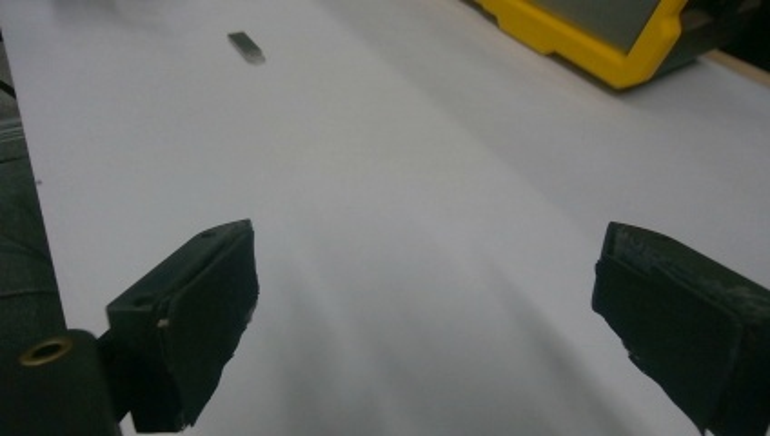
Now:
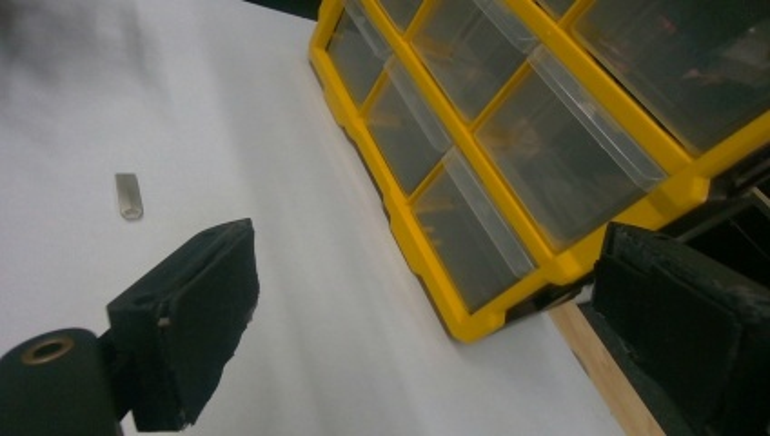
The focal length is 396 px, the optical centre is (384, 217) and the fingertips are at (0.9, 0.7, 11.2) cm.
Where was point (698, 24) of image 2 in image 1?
out of view
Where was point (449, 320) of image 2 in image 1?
[606, 72]
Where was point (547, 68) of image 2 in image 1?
out of view
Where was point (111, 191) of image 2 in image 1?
[230, 47]
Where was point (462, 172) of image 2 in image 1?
out of view
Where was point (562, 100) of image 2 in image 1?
out of view
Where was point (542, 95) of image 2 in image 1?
out of view
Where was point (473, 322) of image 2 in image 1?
[637, 53]
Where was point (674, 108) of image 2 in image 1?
out of view
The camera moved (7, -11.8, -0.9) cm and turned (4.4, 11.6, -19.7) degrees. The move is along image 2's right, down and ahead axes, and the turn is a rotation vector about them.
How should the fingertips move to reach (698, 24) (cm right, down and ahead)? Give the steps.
In image 1: out of view, so can't triangulate
Depth by eye ≈ 20.3 cm
Right of the camera ≈ 16.3 cm
Down from the camera ≈ -10.0 cm
Offset = (right, down, depth) - fingertips = (16.3, -10.0, 20.3) - (0.9, 0.7, 11.2) = (15.4, -10.7, 9.1) cm
Would the fingertips close on that exact spot? no
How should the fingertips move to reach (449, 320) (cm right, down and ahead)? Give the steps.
In image 1: (606, 72)
Lens distortion: small
With the camera's turn undone = (606, 72) rotated by (-4.4, -11.6, 19.7) degrees = (535, 178)
Disparity in y = 178 - 320 = -142 px
Pixels from centre = 178 - 217 = -39 px
Depth = (focal length · move down - pixels from centre · move ahead) / disparity = (396 · (-11.8) - (-39) · (-0.9)) / (-142) = (-4672.8 - 35.1) / (-142) = -4707.9 / (-142) = 33.2 cm
Right of the camera = (x - centre x) · depth / focal length = (449 - 384) · 33.2 / 396 = 5.4 cm
Down from the camera = (y - centre y) · depth / focal length = (320 - 217) · 33.2 / 396 = 8.6 cm
Offset = (right, down, depth) - fingertips = (5.4, 8.6, 33.2) - (0.9, 0.7, 11.2) = (4.5, 7.9, 22.0) cm
Would the fingertips close on that exact spot? no
